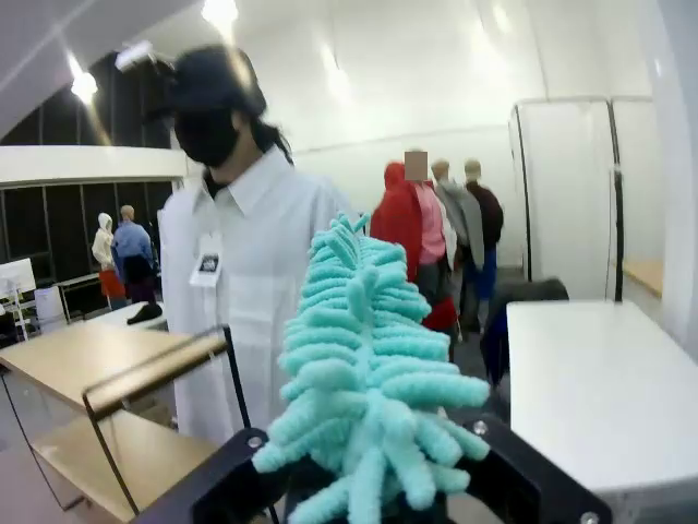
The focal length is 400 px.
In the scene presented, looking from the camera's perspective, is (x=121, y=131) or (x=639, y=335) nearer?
(x=639, y=335)

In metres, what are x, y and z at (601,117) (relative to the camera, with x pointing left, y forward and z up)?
(-2.412, 3.001, 1.502)

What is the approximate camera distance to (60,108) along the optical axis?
16.068 ft

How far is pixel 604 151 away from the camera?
10.004 feet

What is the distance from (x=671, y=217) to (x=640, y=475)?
116.9 cm

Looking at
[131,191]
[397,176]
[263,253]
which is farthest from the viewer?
[131,191]

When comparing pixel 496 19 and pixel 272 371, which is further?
pixel 496 19

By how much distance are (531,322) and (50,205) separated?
6999 mm

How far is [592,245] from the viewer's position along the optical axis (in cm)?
322.8

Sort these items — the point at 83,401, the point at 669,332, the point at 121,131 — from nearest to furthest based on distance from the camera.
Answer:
the point at 83,401
the point at 669,332
the point at 121,131

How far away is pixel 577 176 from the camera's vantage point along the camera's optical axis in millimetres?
3178

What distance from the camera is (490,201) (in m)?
3.227

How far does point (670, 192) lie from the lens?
1.152 metres

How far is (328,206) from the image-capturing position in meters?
0.701

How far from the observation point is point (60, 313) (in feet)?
13.835

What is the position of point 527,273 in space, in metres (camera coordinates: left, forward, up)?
(-1.761, 3.618, 0.010)

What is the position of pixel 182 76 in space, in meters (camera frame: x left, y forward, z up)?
(0.299, 0.599, 0.354)

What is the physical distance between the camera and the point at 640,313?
4.049ft

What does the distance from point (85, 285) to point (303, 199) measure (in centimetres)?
668.3

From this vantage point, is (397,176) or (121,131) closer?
(397,176)

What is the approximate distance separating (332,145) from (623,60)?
484.2 cm

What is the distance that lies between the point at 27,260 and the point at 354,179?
5.090 metres

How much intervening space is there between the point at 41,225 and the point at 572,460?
7.224 meters
